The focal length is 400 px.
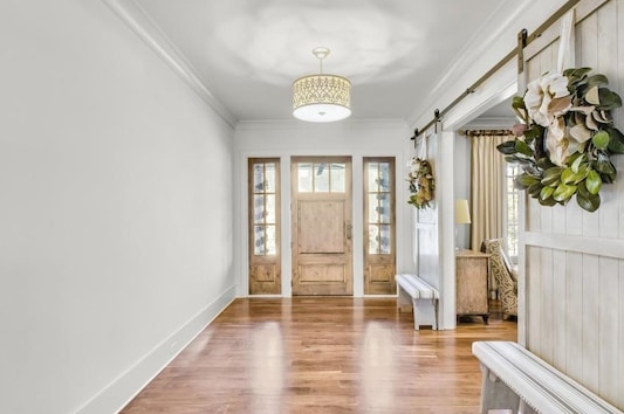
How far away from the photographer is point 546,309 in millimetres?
2196

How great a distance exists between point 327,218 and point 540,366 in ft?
13.6

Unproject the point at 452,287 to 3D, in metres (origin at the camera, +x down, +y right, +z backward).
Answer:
(0.87, 1.52, -4.27)

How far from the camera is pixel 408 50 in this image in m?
3.40

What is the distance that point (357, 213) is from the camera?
236 inches

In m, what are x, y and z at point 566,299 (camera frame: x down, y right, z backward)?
(0.48, 1.31, -2.02)

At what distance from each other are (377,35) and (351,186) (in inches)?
123

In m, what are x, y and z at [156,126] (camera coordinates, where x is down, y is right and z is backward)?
(-0.63, -1.23, -3.18)

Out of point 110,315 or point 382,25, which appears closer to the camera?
point 110,315

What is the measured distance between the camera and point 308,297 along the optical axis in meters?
5.95

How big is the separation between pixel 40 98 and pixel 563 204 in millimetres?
2494

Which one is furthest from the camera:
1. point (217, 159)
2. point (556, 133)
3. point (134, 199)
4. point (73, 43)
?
point (217, 159)

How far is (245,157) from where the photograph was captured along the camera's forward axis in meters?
6.05

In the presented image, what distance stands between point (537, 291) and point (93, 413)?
8.61 feet

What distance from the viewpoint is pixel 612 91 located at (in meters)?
1.67

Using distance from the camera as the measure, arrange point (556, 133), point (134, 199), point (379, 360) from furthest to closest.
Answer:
1. point (379, 360)
2. point (134, 199)
3. point (556, 133)

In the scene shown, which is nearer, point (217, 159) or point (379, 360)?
point (379, 360)

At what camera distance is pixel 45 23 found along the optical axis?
193 cm

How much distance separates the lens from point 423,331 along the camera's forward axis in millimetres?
4172

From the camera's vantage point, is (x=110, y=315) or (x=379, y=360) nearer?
(x=110, y=315)

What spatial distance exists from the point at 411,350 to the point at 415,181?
2055 mm

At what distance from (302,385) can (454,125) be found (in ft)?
9.41

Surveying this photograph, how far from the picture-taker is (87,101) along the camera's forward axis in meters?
2.25
